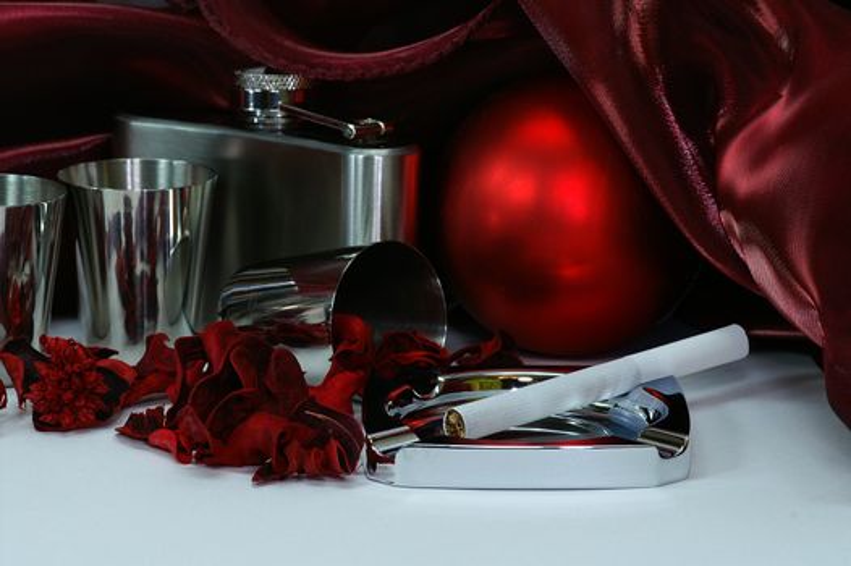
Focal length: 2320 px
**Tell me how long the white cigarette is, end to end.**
0.080 meters

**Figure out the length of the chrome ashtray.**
0.078 meters

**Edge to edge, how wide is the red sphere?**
0.075 meters

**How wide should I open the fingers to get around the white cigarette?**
0.009 meters

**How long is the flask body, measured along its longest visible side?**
0.087 meters

